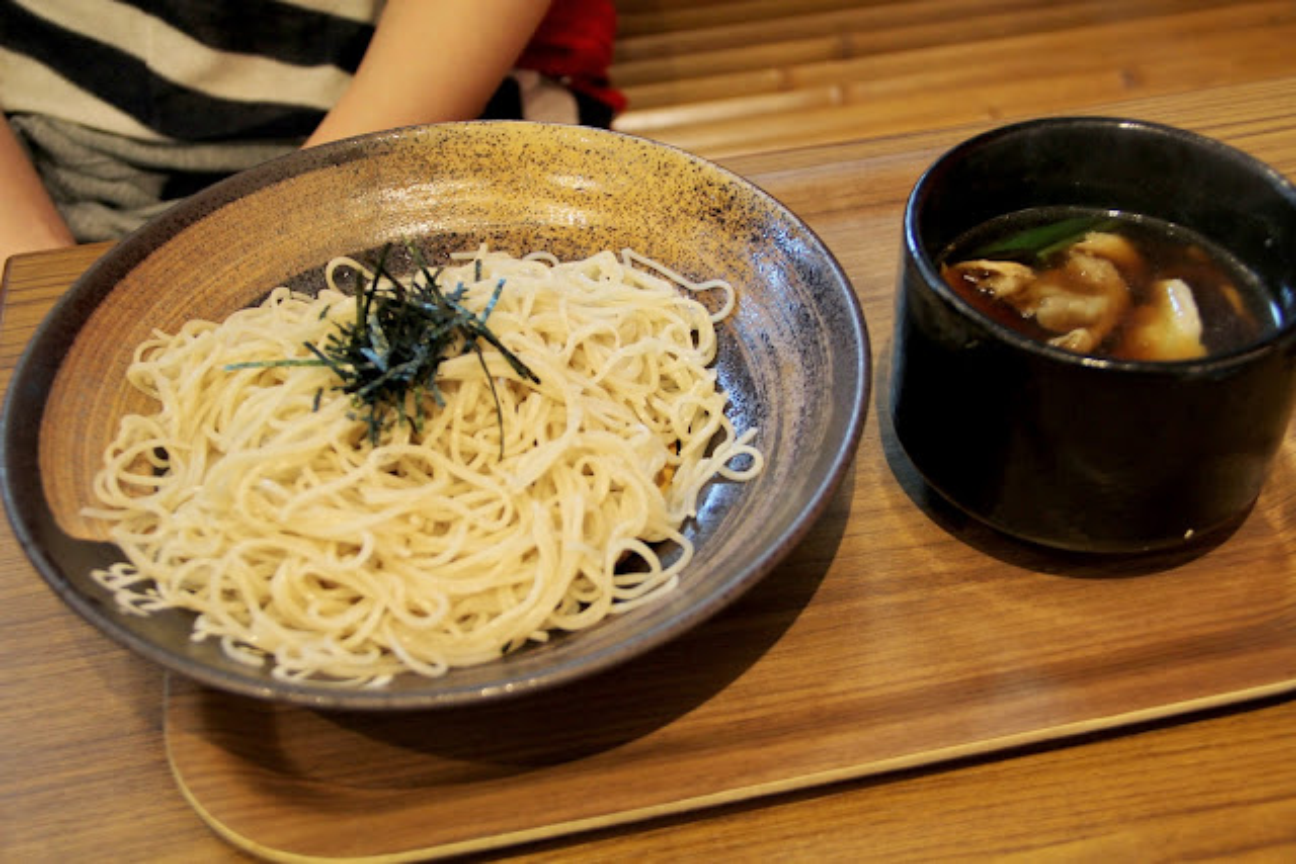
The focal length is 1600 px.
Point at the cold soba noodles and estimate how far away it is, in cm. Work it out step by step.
Location: (426, 476)
Endpoints: (110, 531), (723, 403)
Apparent size = √((723 - 110)² + (531 - 403)²) = 626 px
True size ≈ 17.4 cm
Distance from the camera = focal length × true size / apparent size = 1600 × 17.4 / 626 = 44.5 cm
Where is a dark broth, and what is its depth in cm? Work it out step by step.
Location: (1161, 260)
Endpoints: (954, 243), (1274, 304)
Apparent size = √((1274 - 954)² + (304 - 243)²) = 326 px
True size ≈ 8.9 cm
Distance from the camera = focal length × true size / apparent size = 1600 × 8.9 / 326 = 43.7 cm
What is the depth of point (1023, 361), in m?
0.38
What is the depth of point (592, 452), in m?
0.45
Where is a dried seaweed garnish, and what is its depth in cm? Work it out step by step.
Location: (403, 344)
Endpoints: (229, 369), (489, 328)
Apparent size = √((489 - 229)² + (369 - 328)²) = 263 px
True size ≈ 7.4 cm
Distance from the camera = focal length × true size / apparent size = 1600 × 7.4 / 263 = 45.0 cm
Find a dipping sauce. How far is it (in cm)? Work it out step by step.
Location: (1108, 284)
Endpoints: (942, 255), (1278, 316)
Apparent size = √((1278 - 942)² + (316 - 255)²) = 341 px
True size ≈ 9.3 cm
Distance from the camera = focal length × true size / apparent size = 1600 × 9.3 / 341 = 43.6 cm
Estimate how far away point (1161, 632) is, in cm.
41.5
